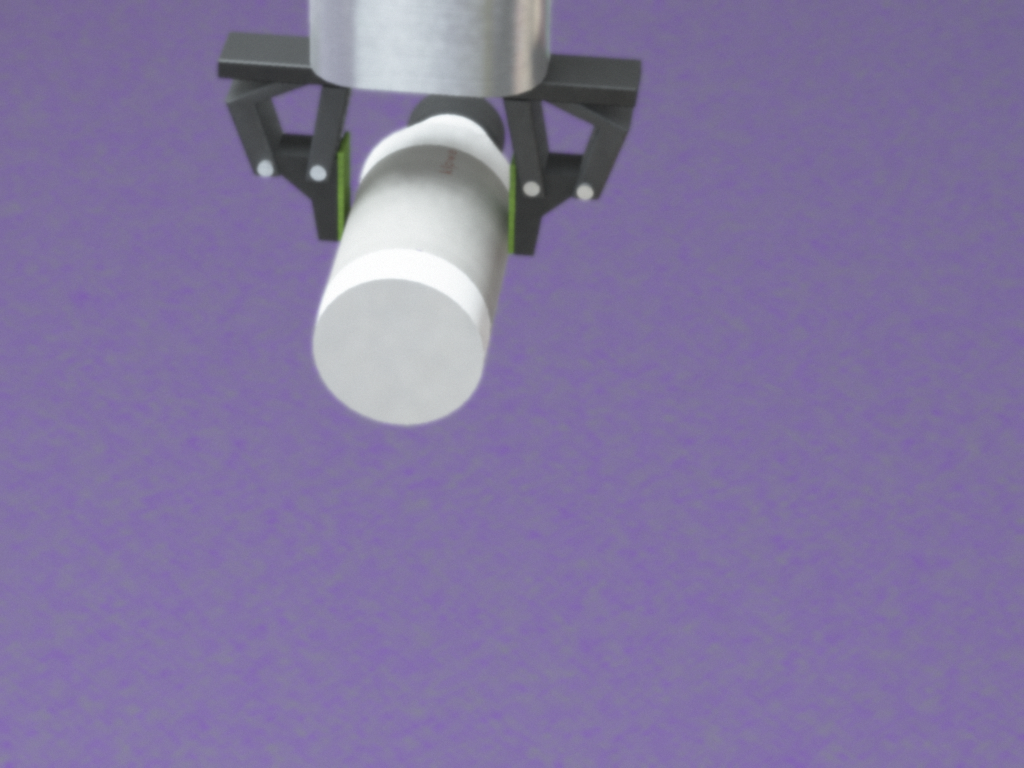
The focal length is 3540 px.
For the spot at (x=637, y=279) versus the spot at (x=399, y=374), the deeper object is the spot at (x=637, y=279).
For the spot at (x=869, y=620) versus the bottle @ (x=419, y=266), the deeper object is the spot at (x=869, y=620).
For the spot at (x=33, y=545) versus the spot at (x=480, y=131), the deeper object is the spot at (x=33, y=545).
From the viewpoint of this photo, the spot at (x=1008, y=281) is 3.01 m away.
The camera depth at the spot at (x=609, y=475) is 2.76 m.
